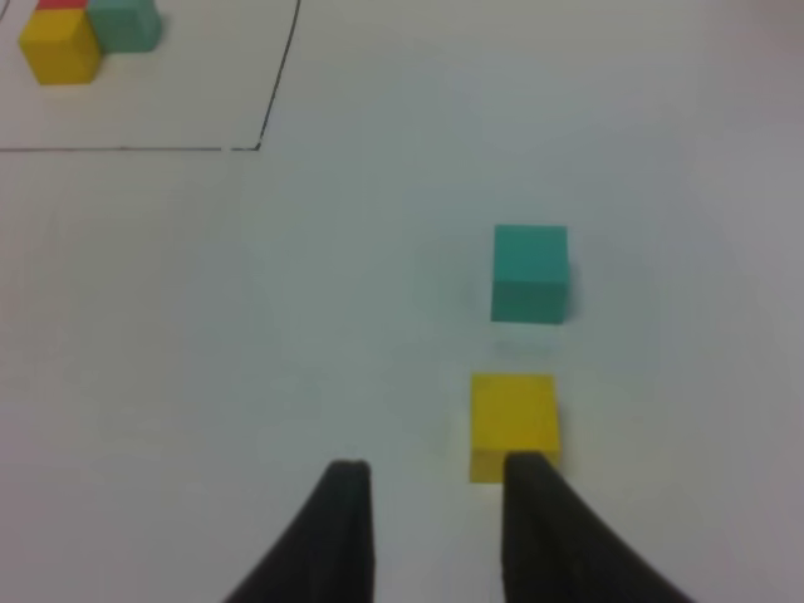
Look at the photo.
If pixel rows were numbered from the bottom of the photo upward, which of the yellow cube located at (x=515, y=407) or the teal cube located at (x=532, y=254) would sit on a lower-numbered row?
the yellow cube

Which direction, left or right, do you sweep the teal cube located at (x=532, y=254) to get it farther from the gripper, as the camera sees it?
right

